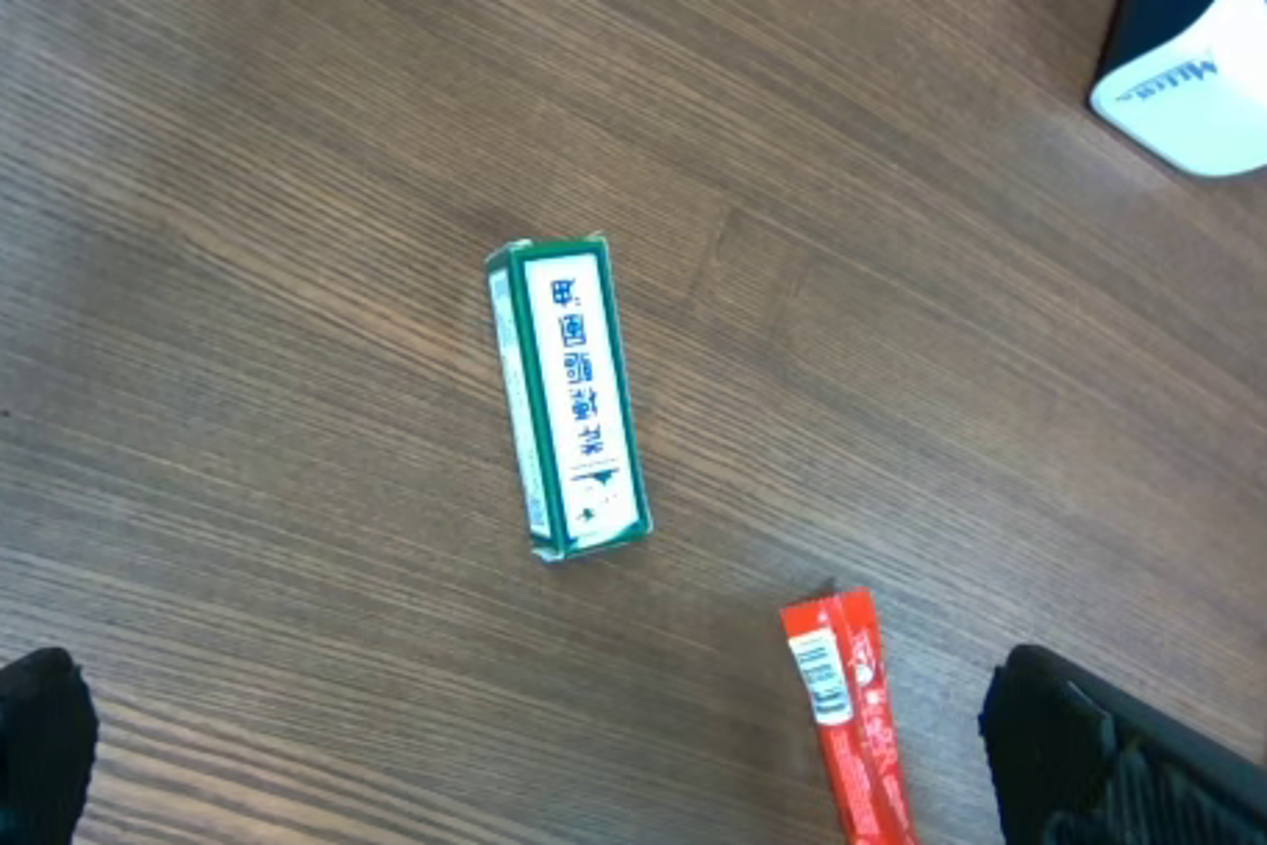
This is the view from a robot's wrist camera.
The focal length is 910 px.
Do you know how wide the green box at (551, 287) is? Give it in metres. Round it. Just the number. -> 0.04
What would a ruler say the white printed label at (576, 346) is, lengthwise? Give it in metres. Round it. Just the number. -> 0.09
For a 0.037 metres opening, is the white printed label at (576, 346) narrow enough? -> yes
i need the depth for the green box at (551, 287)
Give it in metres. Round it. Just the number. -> 0.27
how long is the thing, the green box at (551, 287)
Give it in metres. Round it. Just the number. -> 0.09
